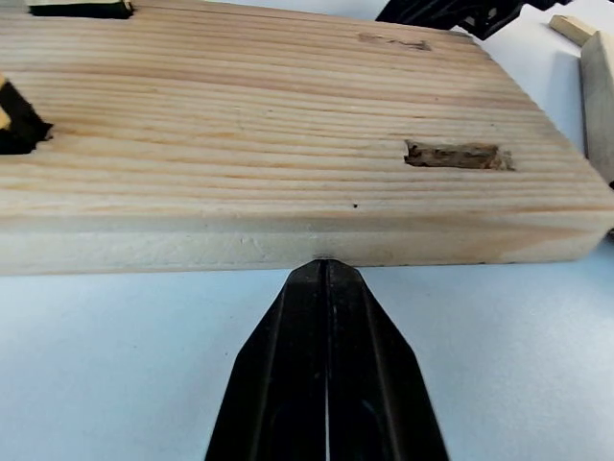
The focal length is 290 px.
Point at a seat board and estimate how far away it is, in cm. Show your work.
Position in the image: (289, 144)
Endpoints: (52, 138), (553, 126)
Apparent size = √((553 − 52)² + (138 − 126)²) = 501 px
Real size ≈ 17.8 cm
Distance from the camera = focal length × real size ÷ apparent size = 290 × 17.8 ÷ 501 = 10.3 cm
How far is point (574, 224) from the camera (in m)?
0.098
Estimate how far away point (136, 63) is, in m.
0.110
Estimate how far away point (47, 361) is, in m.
0.083
